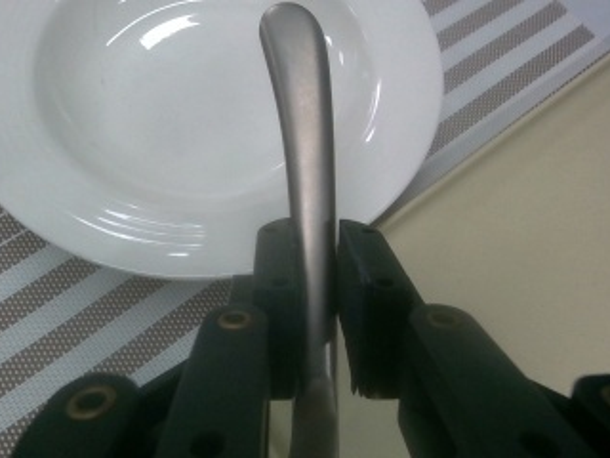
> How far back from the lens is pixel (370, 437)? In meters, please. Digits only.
0.165
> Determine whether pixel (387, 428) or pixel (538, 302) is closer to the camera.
pixel (387, 428)
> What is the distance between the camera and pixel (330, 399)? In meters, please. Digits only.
0.091
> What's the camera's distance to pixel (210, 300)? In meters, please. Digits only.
0.174
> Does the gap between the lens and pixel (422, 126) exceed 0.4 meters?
Nope
